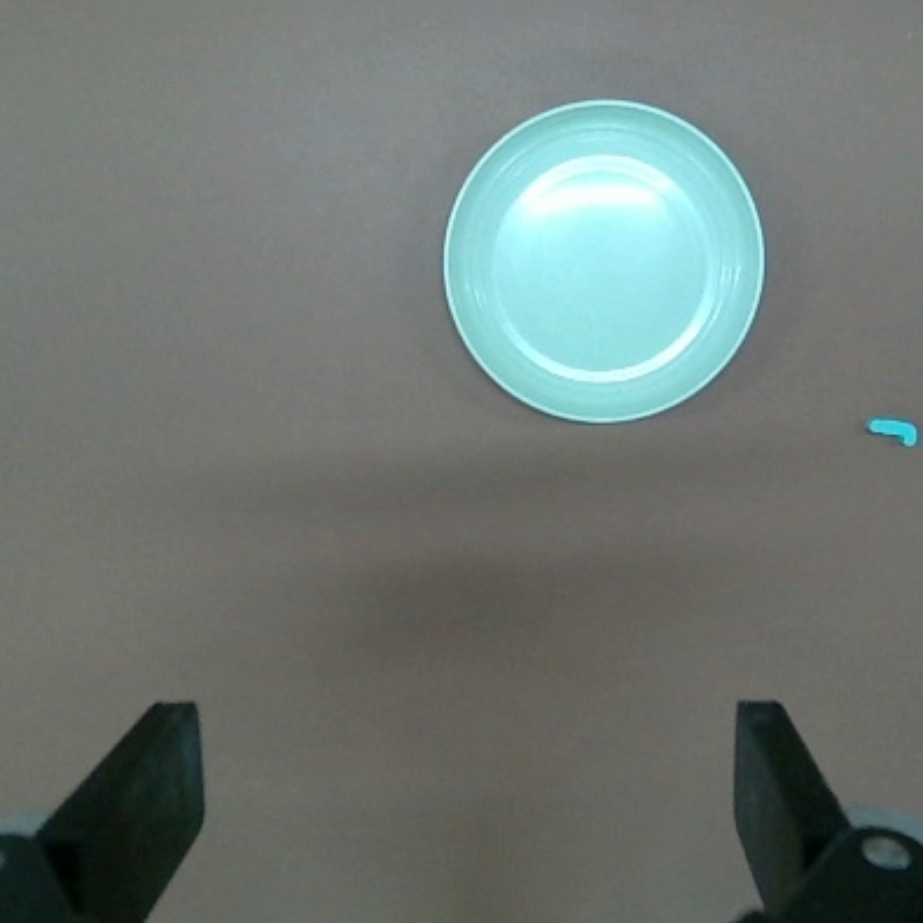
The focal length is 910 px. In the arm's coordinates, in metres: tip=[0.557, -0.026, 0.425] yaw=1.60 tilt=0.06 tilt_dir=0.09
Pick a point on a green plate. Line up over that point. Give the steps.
Green plate: at (606, 246)
Going straight down, the gripper lands at: (509, 381)
Gap right in the image ≈ 0.062 m
Gap up in the image ≈ 0.083 m
Image right, in the arm's axes = (cos(yaw), sin(yaw)) = (cos(1.60), sin(1.60)) = (-0.029, 1.000)
Image up, in the arm's axes = (-sin(yaw), cos(yaw)) = (-1.000, -0.029)
Move = gap right · image right + gap up · image up = 0.062 · (-0.029, 1.000) + 0.083 · (-1.000, -0.029) = (-0.085, 0.060) m
New position = tip + move = (0.557, -0.026) + (-0.085, 0.060) = (0.472, 0.034) m
Length of the move = √((-0.085)² + 0.060²) = 0.104 m
Lined up before moving (within 0.02 m)? 0.104 ≥ 0.02, so no
